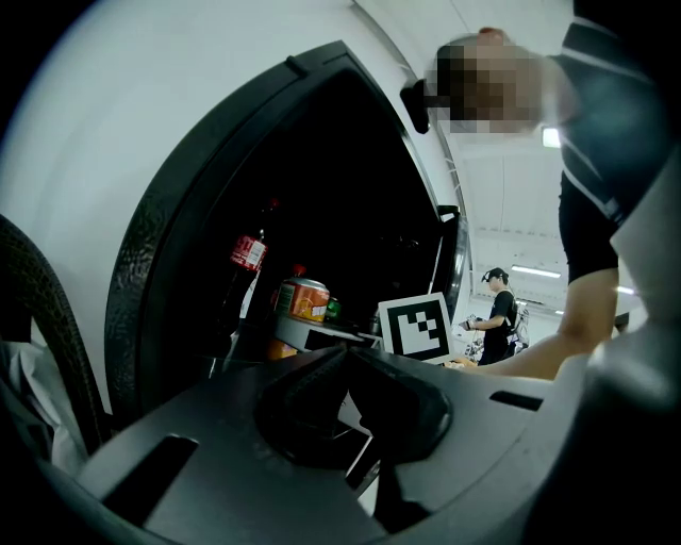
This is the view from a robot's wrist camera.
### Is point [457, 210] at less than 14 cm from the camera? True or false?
false

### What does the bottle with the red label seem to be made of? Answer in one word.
Plastic

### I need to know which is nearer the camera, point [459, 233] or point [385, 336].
point [385, 336]

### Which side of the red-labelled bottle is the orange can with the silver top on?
The orange can is to the right of the red-labelled bottle.

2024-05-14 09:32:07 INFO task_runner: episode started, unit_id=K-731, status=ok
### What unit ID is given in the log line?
The unit ID in the log line is K-731.

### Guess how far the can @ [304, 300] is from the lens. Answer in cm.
18.4 cm

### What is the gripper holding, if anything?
The gripper doesn't seem to be holding anything.

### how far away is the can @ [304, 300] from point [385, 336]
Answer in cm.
10.0 cm

